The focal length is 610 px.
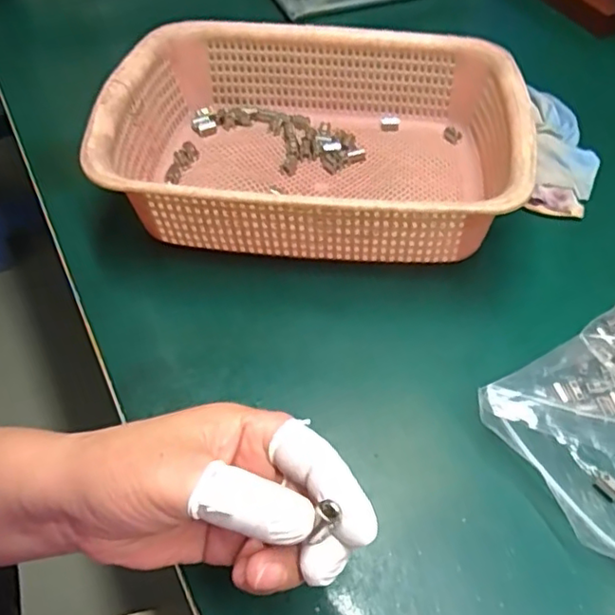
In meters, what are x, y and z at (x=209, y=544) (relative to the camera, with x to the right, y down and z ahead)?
(-0.041, 0.099, 0.252)

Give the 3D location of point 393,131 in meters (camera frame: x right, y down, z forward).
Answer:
(0.076, -0.153, 0.537)

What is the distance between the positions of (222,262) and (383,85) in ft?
0.724

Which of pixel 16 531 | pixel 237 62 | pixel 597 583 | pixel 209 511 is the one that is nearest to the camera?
pixel 209 511

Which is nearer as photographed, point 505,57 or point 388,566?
point 388,566

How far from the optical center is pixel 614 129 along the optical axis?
1.906ft

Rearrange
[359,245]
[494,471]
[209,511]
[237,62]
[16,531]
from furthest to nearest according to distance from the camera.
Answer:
[237,62] → [359,245] → [494,471] → [16,531] → [209,511]

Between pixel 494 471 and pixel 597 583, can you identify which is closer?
pixel 597 583

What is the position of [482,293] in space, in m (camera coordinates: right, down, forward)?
(0.121, -0.009, 0.410)

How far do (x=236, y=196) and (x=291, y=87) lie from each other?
0.208m

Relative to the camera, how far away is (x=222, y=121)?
21.24 inches

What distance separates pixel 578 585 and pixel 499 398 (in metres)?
0.103

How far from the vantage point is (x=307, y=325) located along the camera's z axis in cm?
40.4

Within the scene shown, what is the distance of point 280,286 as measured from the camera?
1.390 ft

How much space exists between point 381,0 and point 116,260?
1.472 ft

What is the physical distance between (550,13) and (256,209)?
0.527 m

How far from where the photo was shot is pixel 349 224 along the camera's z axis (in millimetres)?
391

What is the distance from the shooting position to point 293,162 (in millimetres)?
513

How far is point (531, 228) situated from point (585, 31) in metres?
0.367

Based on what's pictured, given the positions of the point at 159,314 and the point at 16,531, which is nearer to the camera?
the point at 16,531

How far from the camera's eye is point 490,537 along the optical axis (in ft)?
1.011

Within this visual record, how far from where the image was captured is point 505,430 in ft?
1.048

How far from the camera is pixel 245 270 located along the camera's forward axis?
43.6 cm
